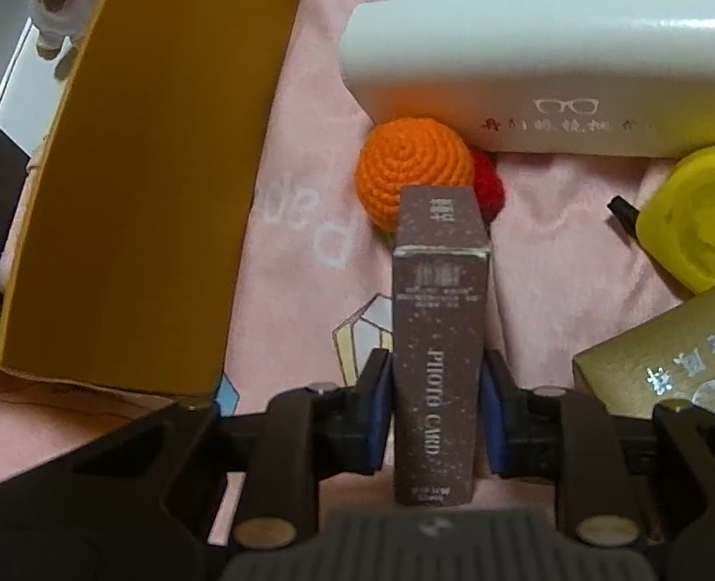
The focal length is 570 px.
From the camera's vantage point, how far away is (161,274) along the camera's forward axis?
7.41 inches

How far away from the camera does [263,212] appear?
236 mm

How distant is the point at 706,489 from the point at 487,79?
14.8 cm

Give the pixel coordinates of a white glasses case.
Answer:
[581, 74]

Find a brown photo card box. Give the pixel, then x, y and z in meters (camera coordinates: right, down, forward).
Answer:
(438, 324), at (0.017, 0.007, 0.125)

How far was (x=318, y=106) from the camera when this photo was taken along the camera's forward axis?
0.234 metres

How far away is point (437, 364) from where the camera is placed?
127mm

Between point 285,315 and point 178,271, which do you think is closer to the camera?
point 178,271

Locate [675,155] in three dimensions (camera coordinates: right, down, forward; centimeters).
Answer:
(10.7, -4.4, 17.4)

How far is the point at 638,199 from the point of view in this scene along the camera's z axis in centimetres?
18.6

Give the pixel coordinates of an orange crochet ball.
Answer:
(411, 171)

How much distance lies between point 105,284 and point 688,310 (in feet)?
0.552

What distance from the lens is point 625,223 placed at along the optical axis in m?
0.186

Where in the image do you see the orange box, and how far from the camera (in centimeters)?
(157, 136), 17.9 centimeters

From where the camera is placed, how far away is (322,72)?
236 millimetres

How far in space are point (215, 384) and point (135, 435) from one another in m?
0.142

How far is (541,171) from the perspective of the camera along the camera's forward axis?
203mm

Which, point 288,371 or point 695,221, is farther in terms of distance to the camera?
point 288,371

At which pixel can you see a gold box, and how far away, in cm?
(706, 372), 13.9 cm

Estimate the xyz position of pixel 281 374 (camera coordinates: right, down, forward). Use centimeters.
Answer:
(-2.9, 3.2, 22.2)

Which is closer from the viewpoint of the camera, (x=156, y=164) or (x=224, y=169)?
(x=156, y=164)

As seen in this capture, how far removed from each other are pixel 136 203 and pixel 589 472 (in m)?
0.152
